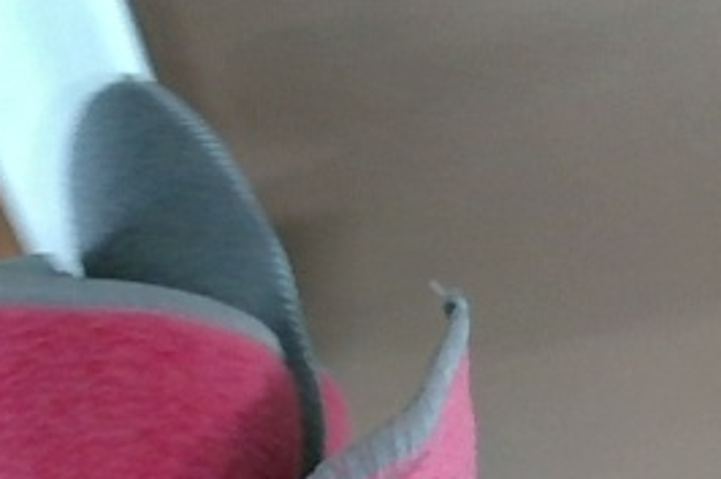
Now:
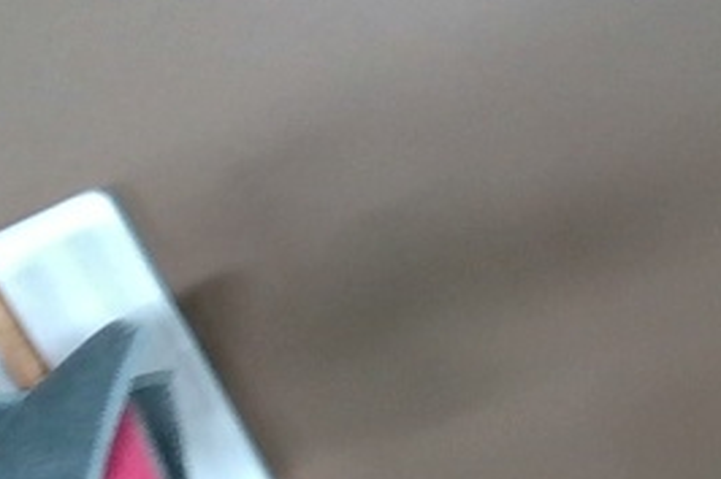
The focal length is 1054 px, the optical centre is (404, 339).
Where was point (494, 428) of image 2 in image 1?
[637, 395]
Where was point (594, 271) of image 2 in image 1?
out of view
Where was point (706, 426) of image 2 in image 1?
out of view
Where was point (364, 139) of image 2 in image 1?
out of view
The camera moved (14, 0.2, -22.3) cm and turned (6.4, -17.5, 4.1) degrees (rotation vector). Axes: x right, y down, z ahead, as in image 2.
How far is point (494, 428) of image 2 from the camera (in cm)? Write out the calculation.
In image 1: (637, 395)
Lens distortion: small
Corrected for the turn = (637, 395) rotated by (-6.4, 17.5, -4.1) degrees = (1026, 498)
Shift in x = 1026 − 494 = 532 px
Pixels from centre = 1026 − 404 = 622 px
Depth = (focal length × move right − pixels from centre × move ahead) / shift = (1054 × 14 − 622 × (-22.3)) / 532 = (14756 − (-13870.6)) / 532 = 28626.6 / 532 = 53.8 cm
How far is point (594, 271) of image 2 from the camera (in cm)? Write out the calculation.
In image 1: out of view, so can't triangulate
Depth by eye ≈ 50.1 cm
